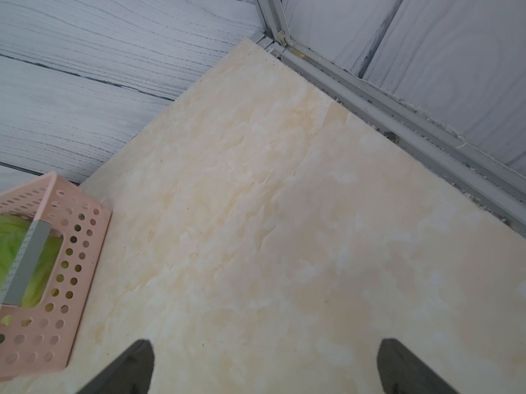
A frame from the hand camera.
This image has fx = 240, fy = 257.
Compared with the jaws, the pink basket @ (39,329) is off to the left.
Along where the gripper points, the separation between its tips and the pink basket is 9 cm.
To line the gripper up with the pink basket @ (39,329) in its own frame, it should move 22 cm left and 12 cm down.
